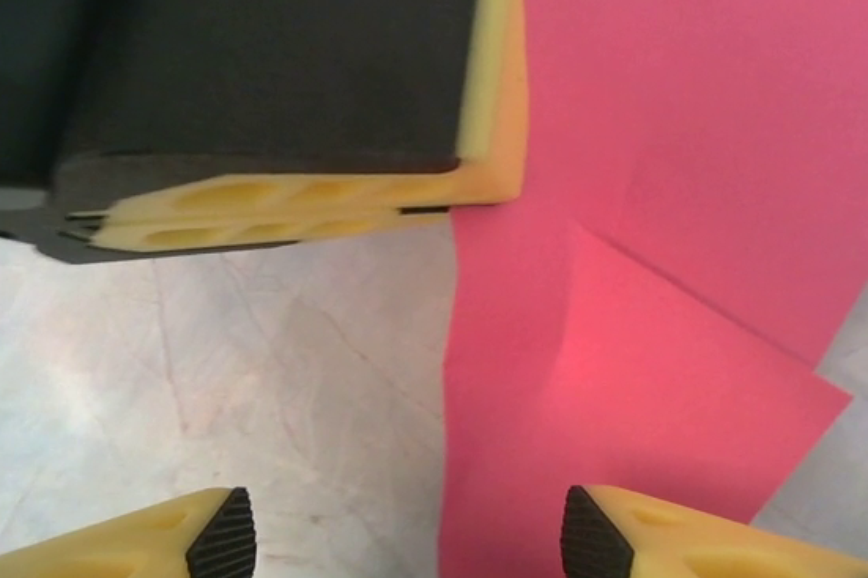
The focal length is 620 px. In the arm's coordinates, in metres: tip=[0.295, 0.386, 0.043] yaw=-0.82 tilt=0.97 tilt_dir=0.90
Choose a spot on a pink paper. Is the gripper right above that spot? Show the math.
Pink paper: at (722, 51)
Going straight down, the gripper lands at: (441, 541)
Error right in the image ≈ 0.072 m
Error up in the image ≈ 0.104 m
Image right, in the arm's axes = (cos(yaw), sin(yaw)) = (cos(-0.82), sin(-0.82)) = (0.682, -0.731)
Image up, in the arm's axes = (-sin(yaw), cos(yaw)) = (0.731, 0.682)
Move = error right * image right + error up * image up = 0.072 * (0.682, -0.731) + 0.104 * (0.731, 0.682) = (0.125, 0.018) m
New position = tip + move = (0.295, 0.386) + (0.125, 0.018) = (0.420, 0.404) m
Distance to move = sqrt(0.125^2 + 0.018^2) = 0.126 m
Lined up (within 0.02 m)? 0.126 >= 0.02, so no
